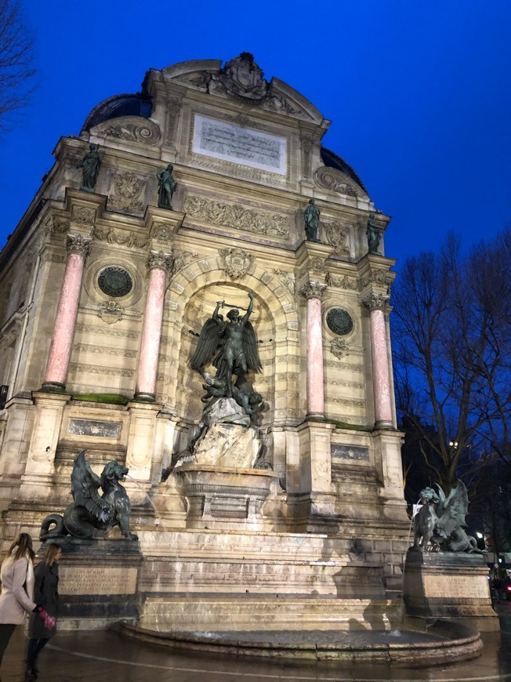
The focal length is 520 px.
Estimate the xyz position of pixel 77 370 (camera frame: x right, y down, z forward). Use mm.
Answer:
(-5330, 883, 15711)

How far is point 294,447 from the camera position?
56.6 feet

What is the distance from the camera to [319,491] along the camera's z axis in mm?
15898

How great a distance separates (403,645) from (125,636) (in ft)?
12.7

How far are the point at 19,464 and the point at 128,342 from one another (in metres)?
4.72

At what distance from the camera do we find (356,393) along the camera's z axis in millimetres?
18750

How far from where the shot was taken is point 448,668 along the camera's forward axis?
20.7ft

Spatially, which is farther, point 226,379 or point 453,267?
point 453,267

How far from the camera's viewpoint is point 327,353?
62.1 ft

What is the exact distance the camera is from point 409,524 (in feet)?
53.4

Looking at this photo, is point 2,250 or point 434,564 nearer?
point 434,564

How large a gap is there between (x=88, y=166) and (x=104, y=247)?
271cm

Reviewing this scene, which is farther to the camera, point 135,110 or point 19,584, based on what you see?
point 135,110

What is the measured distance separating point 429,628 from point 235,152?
56.9 ft

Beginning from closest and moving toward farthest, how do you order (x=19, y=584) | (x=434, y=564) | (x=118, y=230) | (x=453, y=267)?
(x=19, y=584), (x=434, y=564), (x=118, y=230), (x=453, y=267)

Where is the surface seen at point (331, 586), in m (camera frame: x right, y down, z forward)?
(1.61, 5.24, 11.16)

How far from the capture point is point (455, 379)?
21.5 meters

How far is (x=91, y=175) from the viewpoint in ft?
56.3

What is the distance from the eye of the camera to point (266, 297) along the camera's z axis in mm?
19391

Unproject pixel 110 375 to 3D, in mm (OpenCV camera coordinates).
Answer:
(-4455, 1045, 16031)

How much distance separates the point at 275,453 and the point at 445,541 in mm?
6738

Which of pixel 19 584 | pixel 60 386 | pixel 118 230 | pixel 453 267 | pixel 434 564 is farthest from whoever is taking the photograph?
pixel 453 267

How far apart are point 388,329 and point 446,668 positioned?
14.5m
